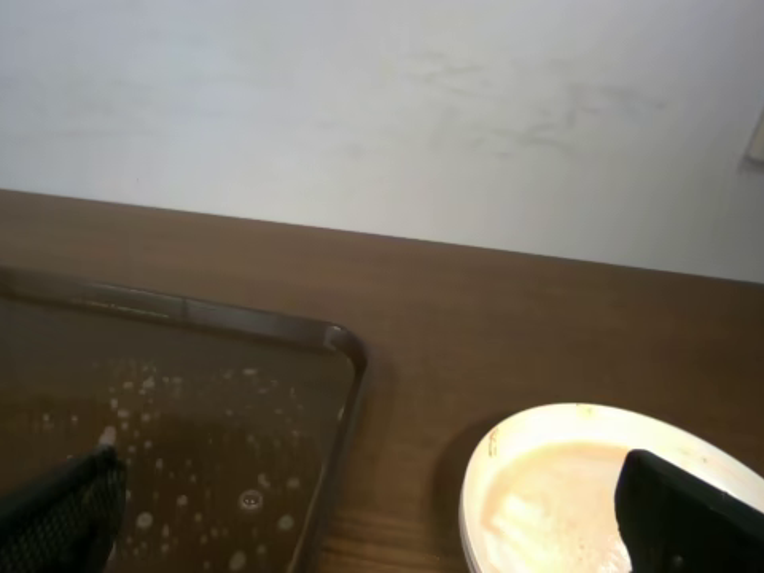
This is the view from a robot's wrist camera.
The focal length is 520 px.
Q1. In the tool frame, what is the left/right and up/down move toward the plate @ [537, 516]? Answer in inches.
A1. 3.6 inches to the right / 6.4 inches down

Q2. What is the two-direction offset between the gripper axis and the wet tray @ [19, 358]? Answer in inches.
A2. 10.1 inches to the left / 5.3 inches down

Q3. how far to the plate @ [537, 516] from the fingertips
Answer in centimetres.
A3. Approximately 23.1 centimetres

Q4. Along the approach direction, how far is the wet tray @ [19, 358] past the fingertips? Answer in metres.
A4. Approximately 0.244 metres

